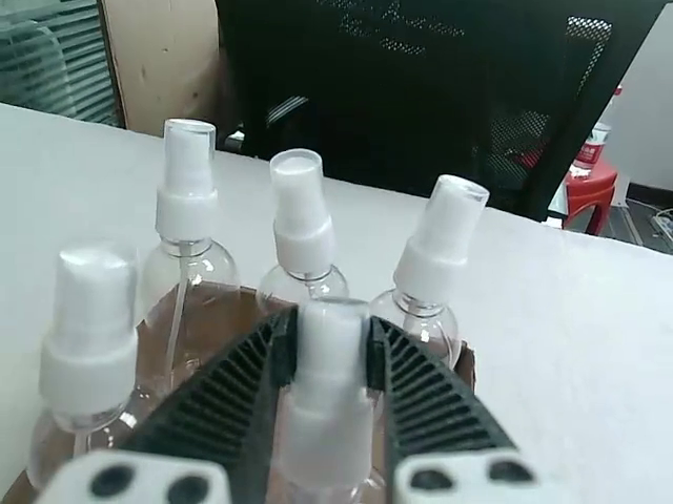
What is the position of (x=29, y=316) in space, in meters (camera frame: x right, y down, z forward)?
(-0.186, 0.038, 0.280)

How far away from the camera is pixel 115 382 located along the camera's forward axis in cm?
12.1

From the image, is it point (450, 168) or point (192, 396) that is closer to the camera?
point (192, 396)

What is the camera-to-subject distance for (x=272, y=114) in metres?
0.63

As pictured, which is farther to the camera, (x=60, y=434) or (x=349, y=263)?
(x=349, y=263)

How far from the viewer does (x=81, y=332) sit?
0.368 ft

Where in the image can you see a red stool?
(589, 193)

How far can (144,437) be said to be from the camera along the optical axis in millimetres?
86

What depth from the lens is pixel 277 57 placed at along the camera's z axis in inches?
22.16

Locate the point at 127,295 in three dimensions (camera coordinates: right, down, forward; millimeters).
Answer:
(-53, 11, 116)

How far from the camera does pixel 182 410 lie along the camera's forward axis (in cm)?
9.3

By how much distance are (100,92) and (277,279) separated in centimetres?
91.2

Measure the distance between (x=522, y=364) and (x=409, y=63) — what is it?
348 millimetres

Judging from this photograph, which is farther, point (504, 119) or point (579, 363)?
point (504, 119)

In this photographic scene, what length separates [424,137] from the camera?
1.872ft

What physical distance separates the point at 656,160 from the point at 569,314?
64.70 inches

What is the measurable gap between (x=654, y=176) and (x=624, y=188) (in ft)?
0.33

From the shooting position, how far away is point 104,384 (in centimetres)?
11.9
